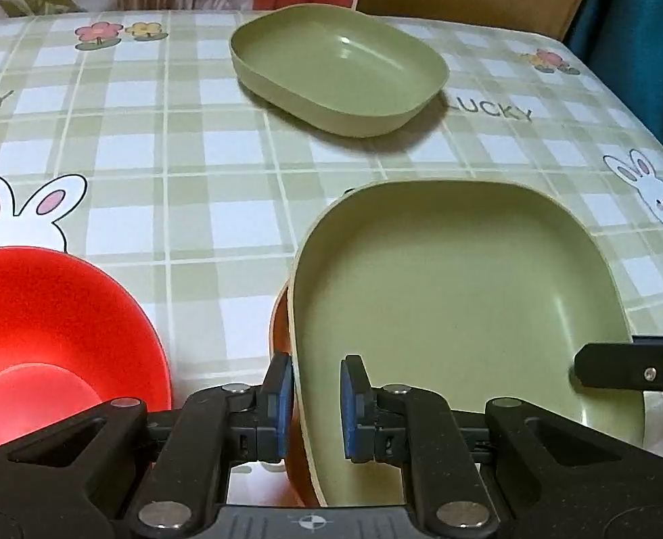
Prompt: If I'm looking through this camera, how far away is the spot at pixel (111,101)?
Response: Roughly 14.6 in from the viewpoint.

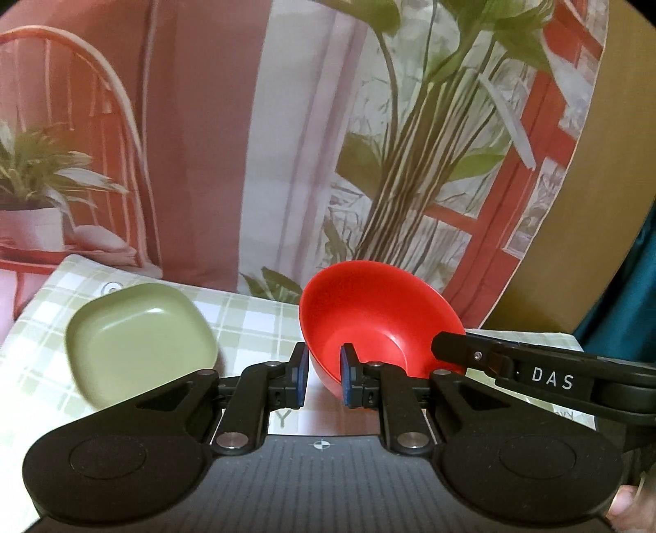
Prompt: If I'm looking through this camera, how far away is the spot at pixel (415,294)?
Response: Roughly 8.5 in from the viewpoint.

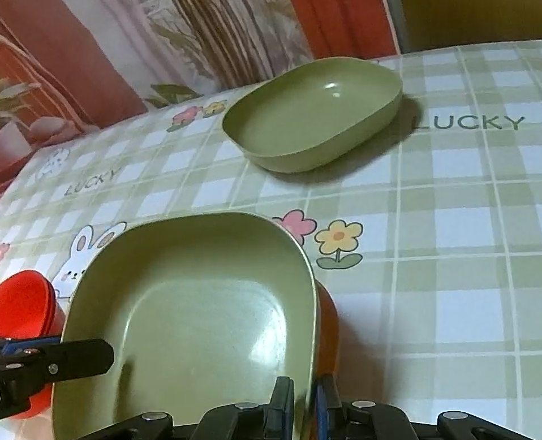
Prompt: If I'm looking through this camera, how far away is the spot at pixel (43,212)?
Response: Roughly 19.9 in from the viewpoint.

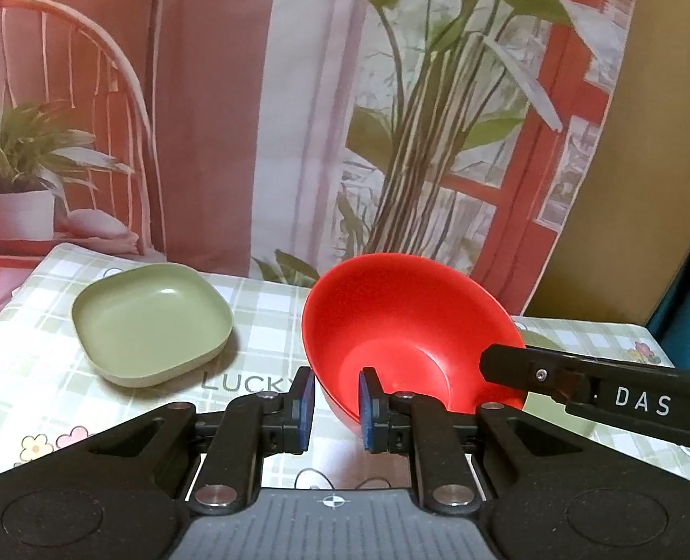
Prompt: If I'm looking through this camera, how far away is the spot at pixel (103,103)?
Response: Roughly 12.4 in from the viewpoint.

